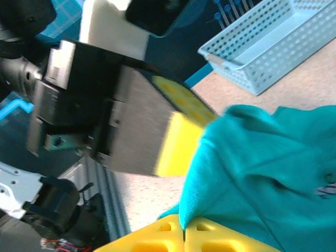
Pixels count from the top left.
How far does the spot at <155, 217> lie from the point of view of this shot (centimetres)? Around 43.5 cm.
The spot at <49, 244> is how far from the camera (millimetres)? Roughly 445 mm from the viewpoint.
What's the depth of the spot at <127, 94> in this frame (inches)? Estimated at 5.3 in.
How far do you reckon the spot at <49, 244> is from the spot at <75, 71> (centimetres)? 43.2 cm or so.
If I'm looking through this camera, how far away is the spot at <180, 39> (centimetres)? The spot at <180, 39> sits about 71.5 cm away.
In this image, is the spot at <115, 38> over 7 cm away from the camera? Yes.
